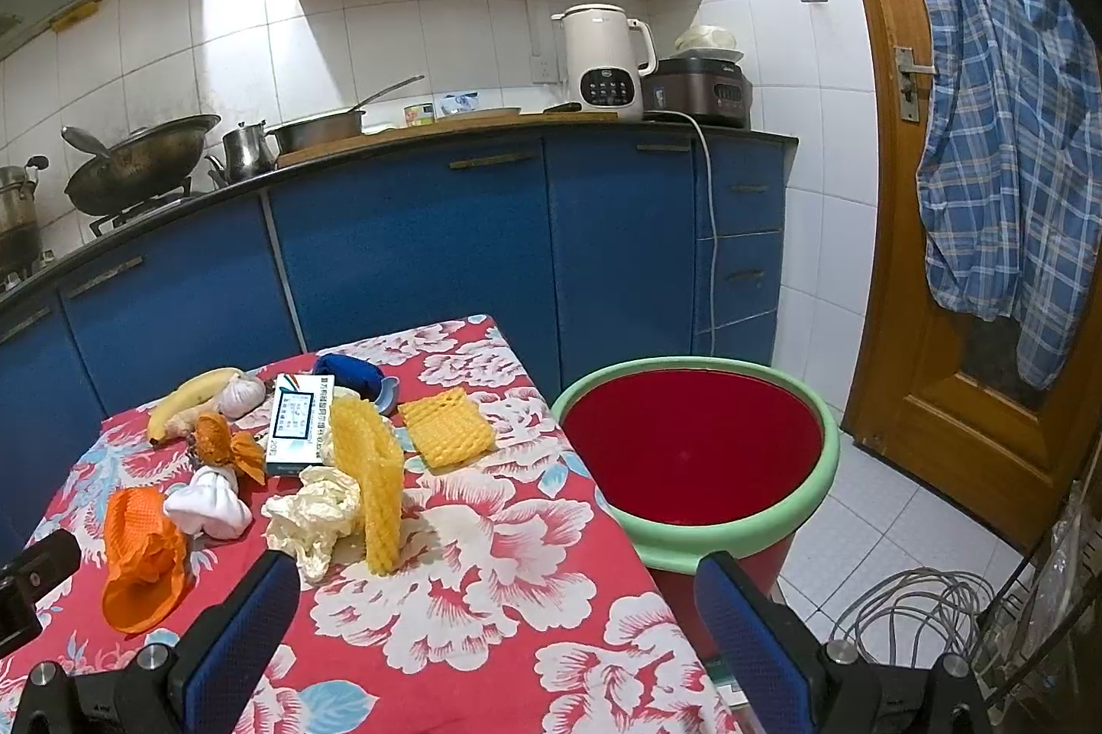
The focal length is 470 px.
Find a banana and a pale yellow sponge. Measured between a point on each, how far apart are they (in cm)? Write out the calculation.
Banana: at (197, 391), depth: about 45.9 cm
Pale yellow sponge: at (447, 428), depth: about 34.0 cm
Gap across the image: about 31.4 cm
Depth gap = 45.9 - 34.0 = 11.9 cm
Distance = sqrt(gap across the image^2 + depth gap^2) = sqrt(31.4^2 + 11.9^2) = 33.6 cm
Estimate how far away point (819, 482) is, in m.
0.27
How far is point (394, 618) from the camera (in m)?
0.22
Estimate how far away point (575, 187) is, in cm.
77.3
